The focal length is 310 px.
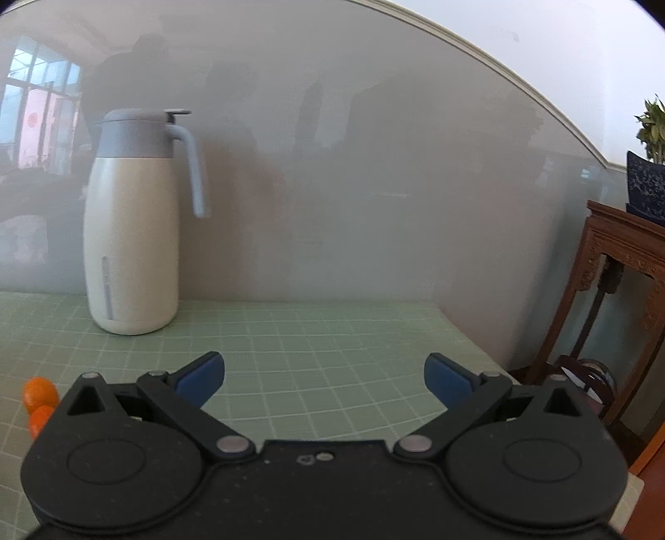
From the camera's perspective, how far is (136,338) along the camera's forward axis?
312 mm

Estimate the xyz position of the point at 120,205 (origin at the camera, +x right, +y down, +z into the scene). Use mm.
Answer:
(-213, -81, 263)

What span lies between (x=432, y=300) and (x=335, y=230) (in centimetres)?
26.0

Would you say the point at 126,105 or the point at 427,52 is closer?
the point at 126,105

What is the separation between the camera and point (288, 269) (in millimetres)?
478

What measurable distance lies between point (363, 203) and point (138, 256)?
1.110 ft

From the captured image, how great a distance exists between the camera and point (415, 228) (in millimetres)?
526

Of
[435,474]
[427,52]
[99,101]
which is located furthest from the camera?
[427,52]

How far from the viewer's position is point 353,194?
469 mm

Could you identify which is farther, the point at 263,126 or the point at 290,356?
the point at 263,126

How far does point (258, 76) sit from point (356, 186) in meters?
0.227

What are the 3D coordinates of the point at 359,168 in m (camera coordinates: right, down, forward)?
(0.052, -0.178, 0.456)

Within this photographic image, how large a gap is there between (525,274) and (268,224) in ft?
2.149

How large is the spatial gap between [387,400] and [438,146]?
0.428m

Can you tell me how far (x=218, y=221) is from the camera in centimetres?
41.7

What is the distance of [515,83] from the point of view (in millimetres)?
481

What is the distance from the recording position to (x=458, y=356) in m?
0.411

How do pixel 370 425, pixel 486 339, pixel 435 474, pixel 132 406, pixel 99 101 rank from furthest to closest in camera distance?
pixel 486 339, pixel 99 101, pixel 370 425, pixel 132 406, pixel 435 474

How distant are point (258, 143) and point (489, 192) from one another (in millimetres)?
459

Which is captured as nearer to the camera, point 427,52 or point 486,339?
point 427,52

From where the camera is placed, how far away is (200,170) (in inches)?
11.56

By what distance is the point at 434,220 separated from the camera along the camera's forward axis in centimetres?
53.4

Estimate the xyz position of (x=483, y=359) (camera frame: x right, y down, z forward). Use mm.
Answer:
(237, 115, 415)
